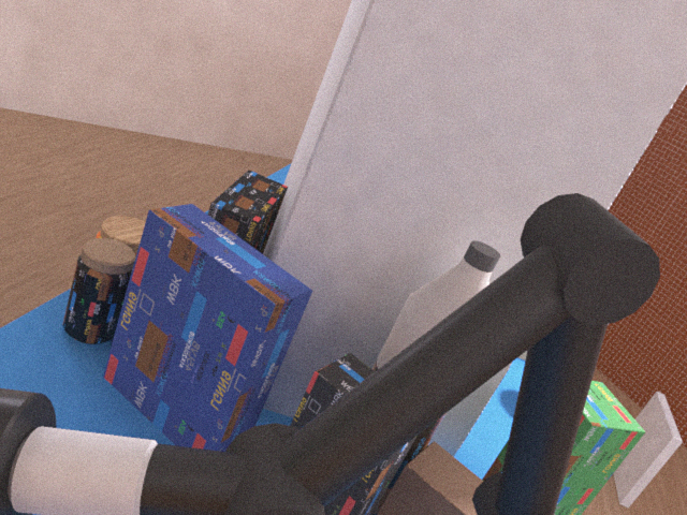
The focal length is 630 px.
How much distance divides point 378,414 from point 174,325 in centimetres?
33.1

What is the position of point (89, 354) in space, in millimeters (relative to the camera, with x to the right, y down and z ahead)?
(-291, 111, 718)

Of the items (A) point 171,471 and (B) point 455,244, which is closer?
(A) point 171,471

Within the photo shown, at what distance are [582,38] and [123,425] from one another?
584 mm

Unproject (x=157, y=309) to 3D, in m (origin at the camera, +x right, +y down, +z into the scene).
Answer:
(-0.187, 0.052, 0.627)

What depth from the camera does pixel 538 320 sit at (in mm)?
350

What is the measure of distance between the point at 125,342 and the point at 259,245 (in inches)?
8.18

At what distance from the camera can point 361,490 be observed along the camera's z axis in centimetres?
56.2

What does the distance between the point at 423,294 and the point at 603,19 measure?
295 millimetres

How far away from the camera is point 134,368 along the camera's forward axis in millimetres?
663

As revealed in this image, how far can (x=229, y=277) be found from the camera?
1.861 ft

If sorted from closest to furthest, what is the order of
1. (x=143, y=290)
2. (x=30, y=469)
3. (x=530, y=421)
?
(x=30, y=469) < (x=530, y=421) < (x=143, y=290)

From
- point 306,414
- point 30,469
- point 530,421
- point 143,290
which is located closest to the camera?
point 30,469

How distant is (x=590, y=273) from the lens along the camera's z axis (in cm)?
34.0

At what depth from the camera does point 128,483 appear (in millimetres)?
336

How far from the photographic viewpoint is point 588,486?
664 millimetres

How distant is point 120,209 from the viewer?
8.923ft

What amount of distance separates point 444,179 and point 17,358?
1.607ft

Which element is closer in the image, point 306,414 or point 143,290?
point 306,414

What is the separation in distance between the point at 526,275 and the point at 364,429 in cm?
12.6

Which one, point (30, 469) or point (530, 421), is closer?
point (30, 469)

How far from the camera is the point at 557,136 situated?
605 mm

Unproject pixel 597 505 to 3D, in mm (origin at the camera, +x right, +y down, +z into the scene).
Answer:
(885, 866, 2182)
